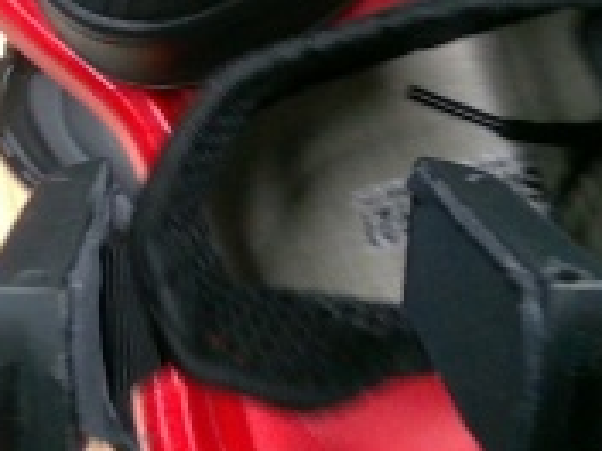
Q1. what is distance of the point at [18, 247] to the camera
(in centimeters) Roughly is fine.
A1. 8

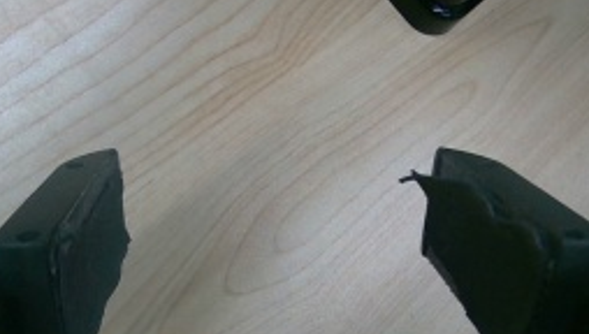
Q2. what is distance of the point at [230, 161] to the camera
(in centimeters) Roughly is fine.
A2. 17

